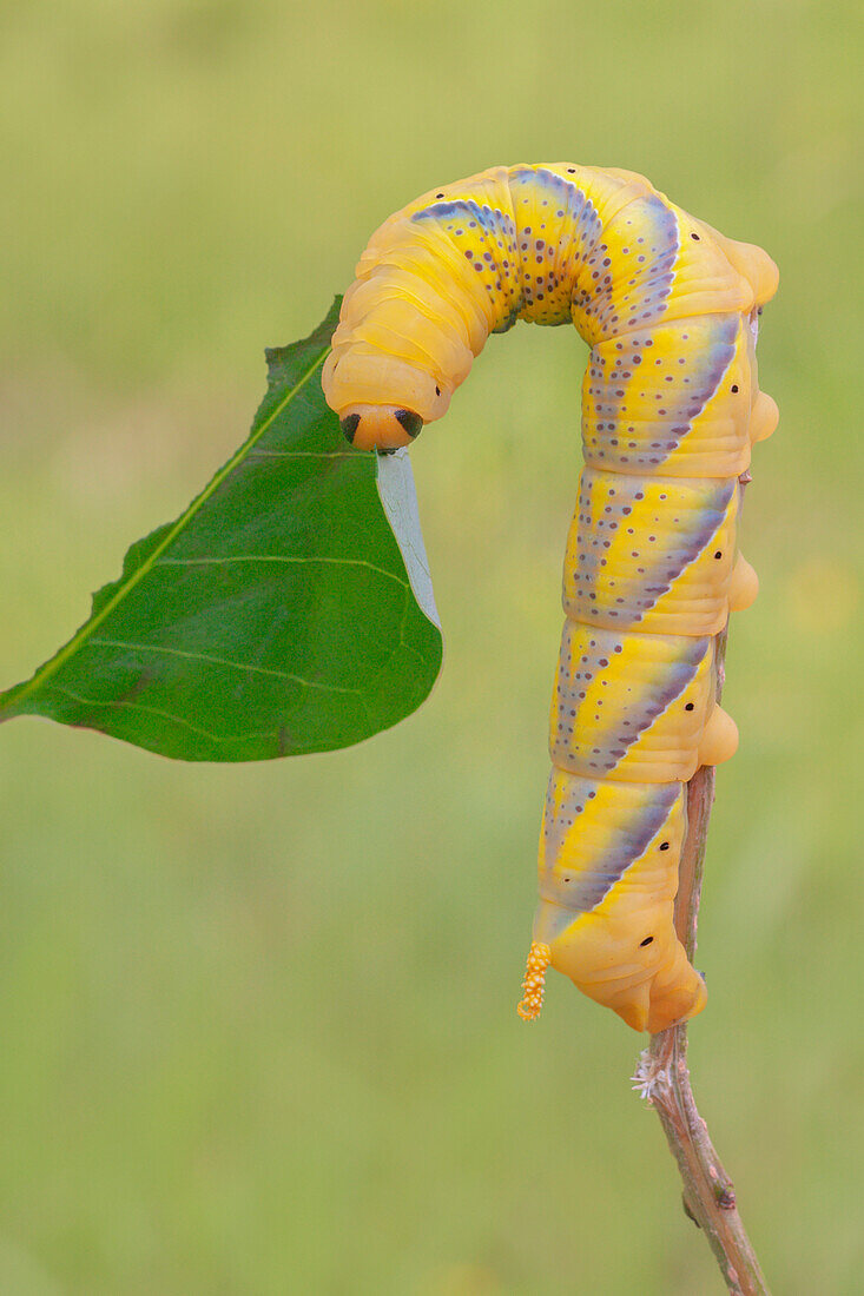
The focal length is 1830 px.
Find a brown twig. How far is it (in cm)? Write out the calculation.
Position in the image: (675, 1072)
Edges: (718, 636), (738, 1295)
Apparent size = sqrt((738 - 718)**2 + (1295 - 636)**2) = 659 px
Real size ~ 6.5 cm
Depth = focal length * real size / apparent size = 1830 * 6.5 / 659 = 18.1 cm
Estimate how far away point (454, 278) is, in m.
0.170
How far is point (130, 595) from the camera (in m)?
0.157
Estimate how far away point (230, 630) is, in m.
0.162
